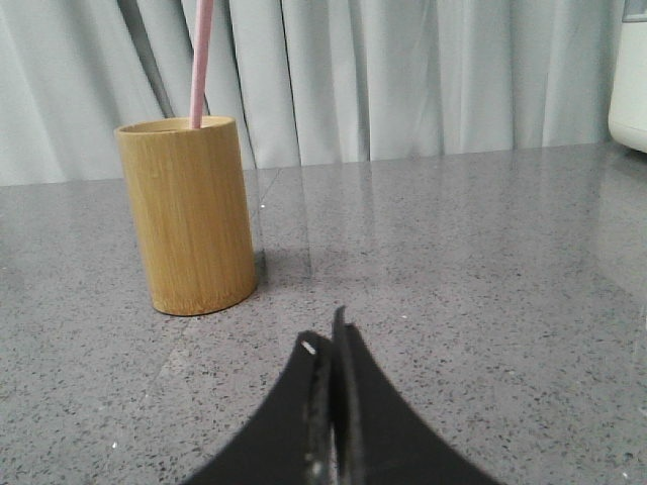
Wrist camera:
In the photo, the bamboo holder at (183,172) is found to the left of the gripper.
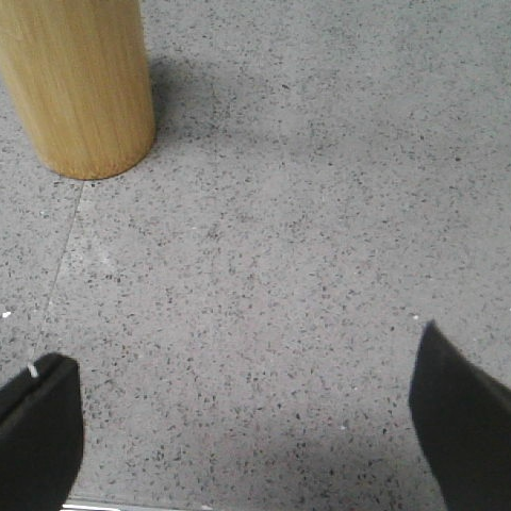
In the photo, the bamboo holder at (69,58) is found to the left of the gripper.
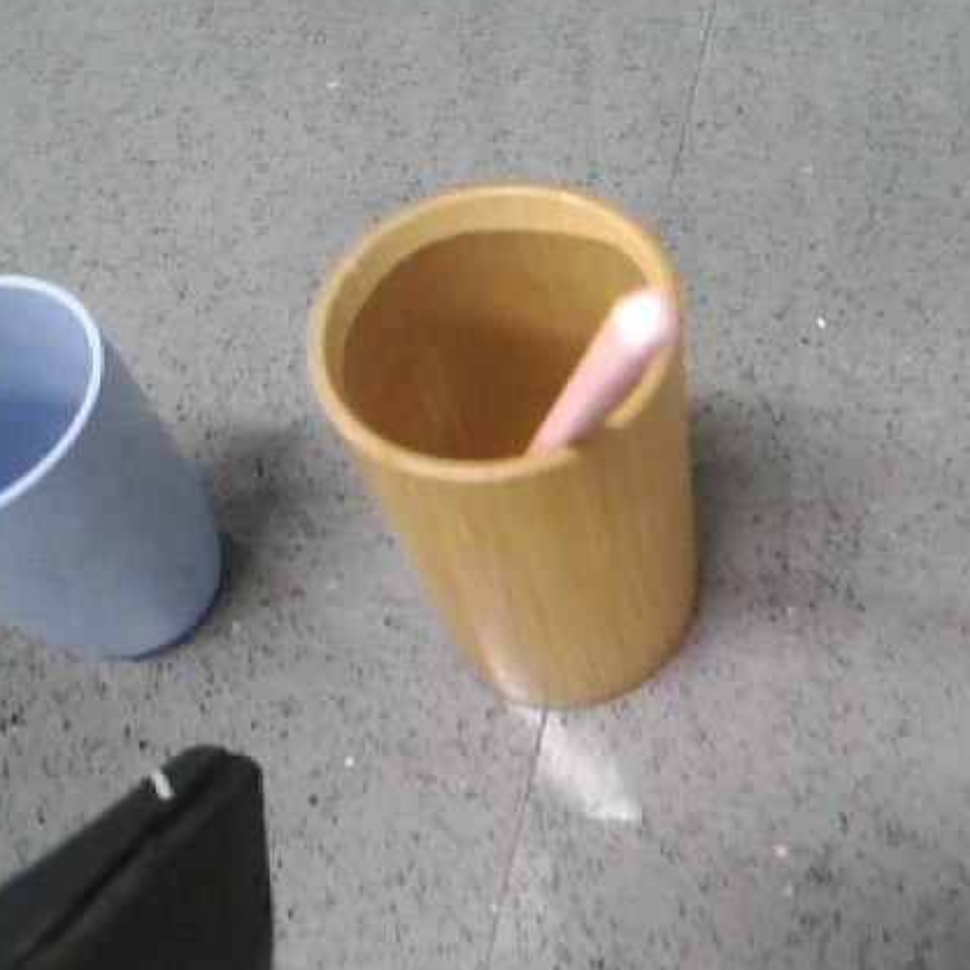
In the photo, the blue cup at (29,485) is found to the left of the gripper.
